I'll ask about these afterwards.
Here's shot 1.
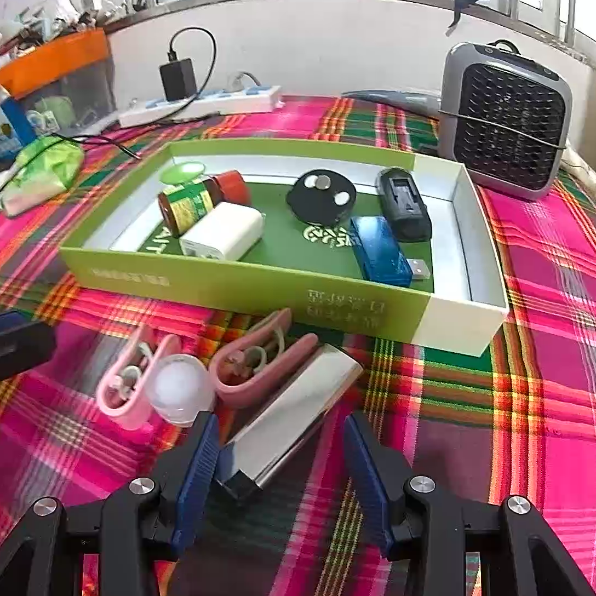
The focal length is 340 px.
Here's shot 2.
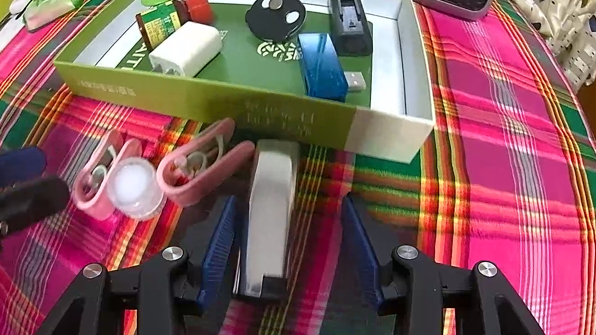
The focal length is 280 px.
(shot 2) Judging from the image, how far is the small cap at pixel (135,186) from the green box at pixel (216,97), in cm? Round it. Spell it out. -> Six centimetres
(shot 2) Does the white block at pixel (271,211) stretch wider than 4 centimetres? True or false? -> False
